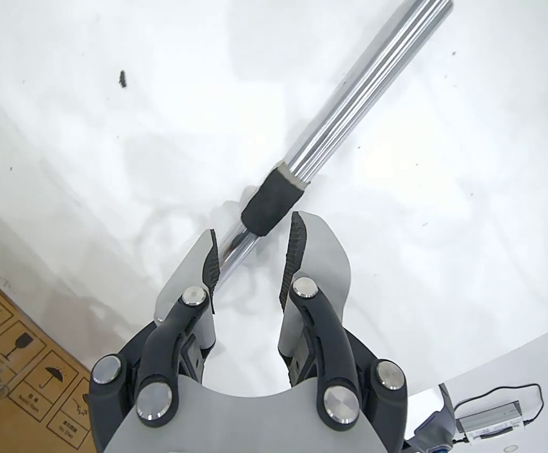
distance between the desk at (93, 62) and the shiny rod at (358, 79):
13.2 cm
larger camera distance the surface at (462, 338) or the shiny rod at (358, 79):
The surface at (462, 338)
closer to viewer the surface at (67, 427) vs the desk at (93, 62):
The desk at (93, 62)
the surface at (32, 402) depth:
16.8 cm
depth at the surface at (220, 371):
19.6 cm
